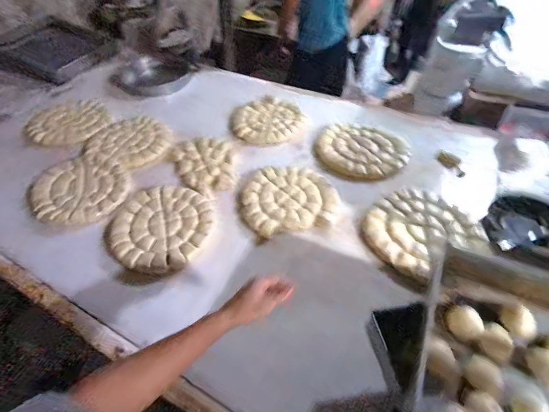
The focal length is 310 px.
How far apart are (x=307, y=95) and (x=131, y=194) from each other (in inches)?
32.91

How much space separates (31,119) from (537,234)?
1643 millimetres

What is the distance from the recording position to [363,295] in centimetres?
69.1

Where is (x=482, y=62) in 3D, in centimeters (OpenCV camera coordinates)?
(142.9, -99.0, 221.3)

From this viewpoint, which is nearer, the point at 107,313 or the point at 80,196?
the point at 107,313

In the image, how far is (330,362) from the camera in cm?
62.0

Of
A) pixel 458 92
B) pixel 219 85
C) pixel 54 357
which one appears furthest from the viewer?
pixel 458 92

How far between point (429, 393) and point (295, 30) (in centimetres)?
174.2

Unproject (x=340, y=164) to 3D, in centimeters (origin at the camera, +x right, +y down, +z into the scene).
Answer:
(21.1, -13.2, 101.2)

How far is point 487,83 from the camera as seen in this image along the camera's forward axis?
7.466 feet

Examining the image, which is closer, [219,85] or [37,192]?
[37,192]

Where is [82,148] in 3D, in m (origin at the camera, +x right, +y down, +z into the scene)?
(-0.650, -0.194, 1.017)

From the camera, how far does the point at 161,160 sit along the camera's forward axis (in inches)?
39.41

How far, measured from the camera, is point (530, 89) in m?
2.204

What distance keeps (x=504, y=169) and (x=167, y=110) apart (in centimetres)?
130.0

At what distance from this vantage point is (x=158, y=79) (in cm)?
152.5

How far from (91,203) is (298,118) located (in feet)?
2.507

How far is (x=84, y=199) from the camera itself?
0.856 m

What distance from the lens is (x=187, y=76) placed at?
136.2 cm

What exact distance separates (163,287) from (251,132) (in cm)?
62.1

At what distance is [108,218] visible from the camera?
2.651ft

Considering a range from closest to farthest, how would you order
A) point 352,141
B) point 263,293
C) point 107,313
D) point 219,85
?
point 263,293
point 107,313
point 352,141
point 219,85

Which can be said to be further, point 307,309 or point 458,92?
point 458,92
